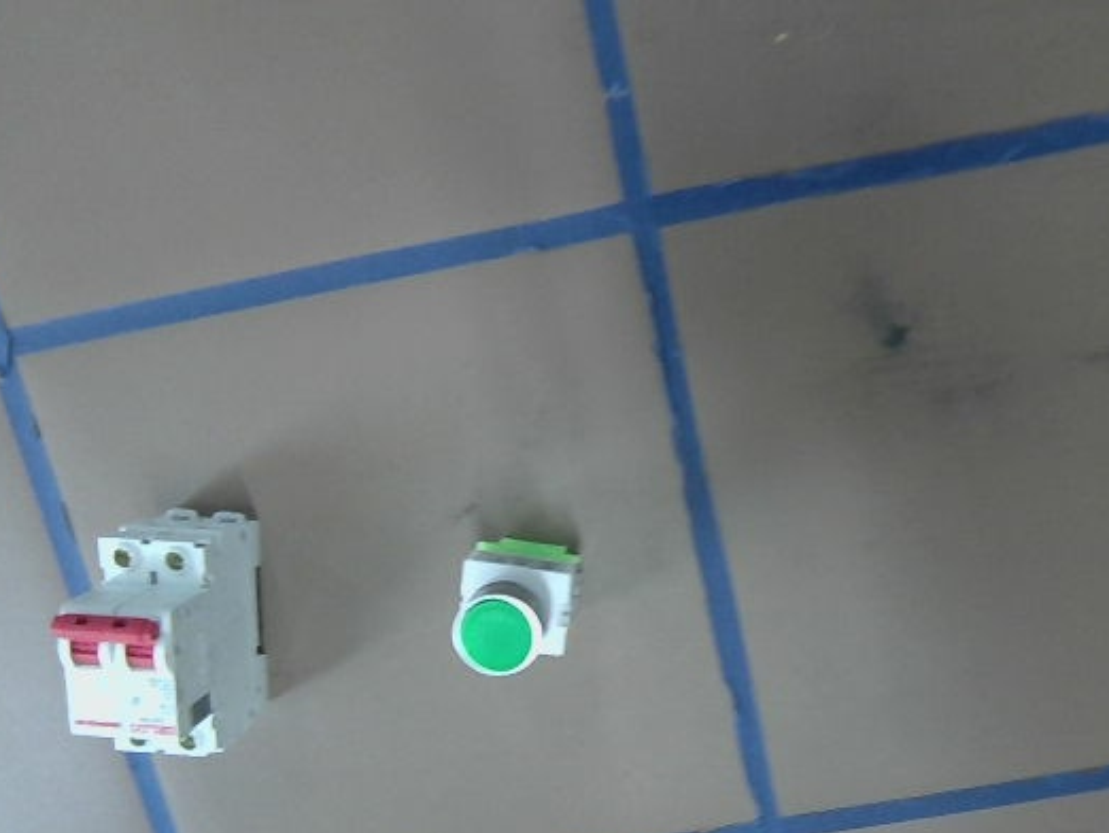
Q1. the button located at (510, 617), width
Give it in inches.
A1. 1.1 inches

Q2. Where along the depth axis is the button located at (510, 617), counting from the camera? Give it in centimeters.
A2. 30.5 centimeters

